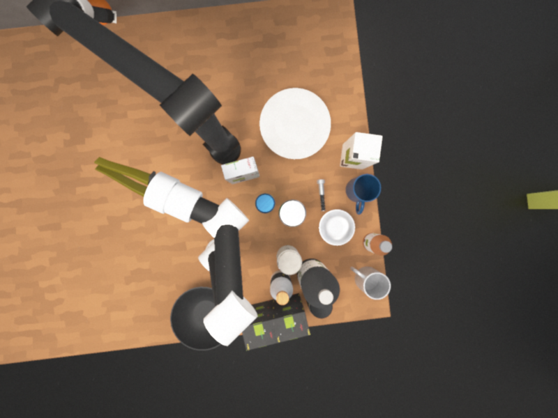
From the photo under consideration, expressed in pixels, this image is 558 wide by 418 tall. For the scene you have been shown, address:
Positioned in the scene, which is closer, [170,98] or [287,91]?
[170,98]

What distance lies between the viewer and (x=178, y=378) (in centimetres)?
200.0

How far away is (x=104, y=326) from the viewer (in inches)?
43.54

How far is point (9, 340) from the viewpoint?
1.102 metres

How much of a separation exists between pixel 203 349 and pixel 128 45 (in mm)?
790

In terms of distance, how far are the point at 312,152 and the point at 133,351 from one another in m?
1.562

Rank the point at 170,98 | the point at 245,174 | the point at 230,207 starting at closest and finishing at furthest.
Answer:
the point at 170,98, the point at 230,207, the point at 245,174

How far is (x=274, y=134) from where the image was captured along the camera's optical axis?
3.632ft

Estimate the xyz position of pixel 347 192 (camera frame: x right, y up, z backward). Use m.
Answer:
(0.201, 0.048, -1.100)

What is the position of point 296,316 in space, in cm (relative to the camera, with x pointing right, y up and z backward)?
(4.2, -26.3, -90.9)

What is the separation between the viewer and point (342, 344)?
2.014 meters

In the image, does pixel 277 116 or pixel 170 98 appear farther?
pixel 277 116

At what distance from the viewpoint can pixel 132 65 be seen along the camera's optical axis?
636mm

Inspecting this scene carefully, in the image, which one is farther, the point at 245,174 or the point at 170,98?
the point at 245,174

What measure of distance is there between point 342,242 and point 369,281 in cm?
14.4

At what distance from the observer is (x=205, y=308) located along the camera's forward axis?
1107 mm

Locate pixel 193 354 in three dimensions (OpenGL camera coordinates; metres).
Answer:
(-0.459, -0.785, -2.001)

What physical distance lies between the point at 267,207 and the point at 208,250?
0.194 metres

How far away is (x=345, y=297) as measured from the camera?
1117mm

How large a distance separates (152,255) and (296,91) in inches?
25.50

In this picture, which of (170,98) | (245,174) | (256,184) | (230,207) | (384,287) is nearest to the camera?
(170,98)

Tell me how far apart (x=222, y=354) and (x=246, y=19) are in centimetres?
163.0

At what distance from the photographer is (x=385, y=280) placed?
104.1 centimetres
